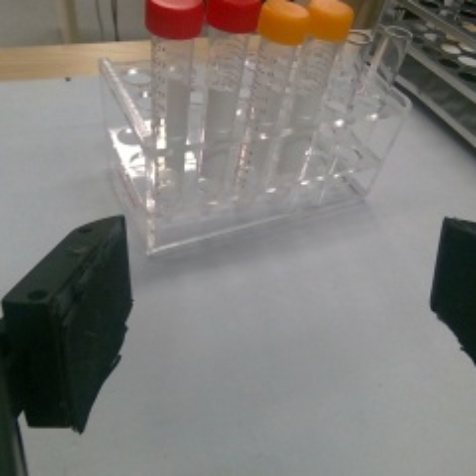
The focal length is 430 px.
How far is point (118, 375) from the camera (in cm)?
18.8
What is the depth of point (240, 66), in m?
0.180
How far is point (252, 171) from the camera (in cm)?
23.3
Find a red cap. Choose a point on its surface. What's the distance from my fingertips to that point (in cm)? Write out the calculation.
Where the fingertips would meet: pixel (275, 245), depth: about 11.2 cm
Red cap: pixel (183, 24), depth: about 15.2 cm
Ahead = object depth - fingertip depth = 15.2 - 11.2 = 4.0 cm
Right of the fingertips: about -2.9 cm
Down from the fingertips: about -7.7 cm
Straight-line distance = sqrt(ahead^2 + right^2 + down^2) = sqrt(4.0^2 + (-2.9)^2 + (-7.7)^2) = 9.1 cm
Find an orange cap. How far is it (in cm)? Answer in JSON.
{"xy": [294, 20], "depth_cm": 17.3}
